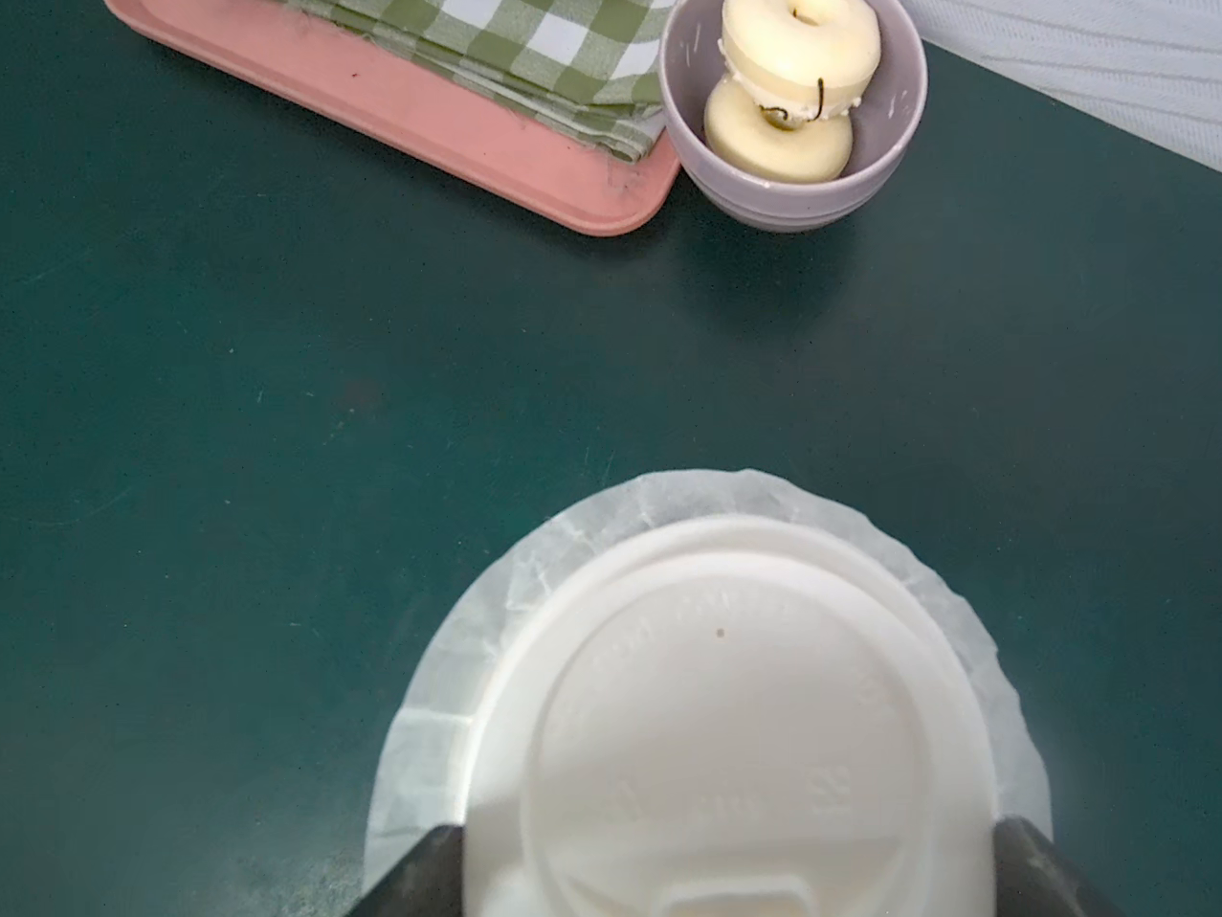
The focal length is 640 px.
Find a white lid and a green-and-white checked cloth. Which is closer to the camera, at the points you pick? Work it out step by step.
White lid: pixel (732, 784), depth ≈ 9.8 cm
Green-and-white checked cloth: pixel (502, 14), depth ≈ 34.9 cm
Compare the depths: 9.8 < 34.9
Answer: white lid
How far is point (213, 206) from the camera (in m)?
0.323
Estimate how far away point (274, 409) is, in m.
0.302
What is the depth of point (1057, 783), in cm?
28.7
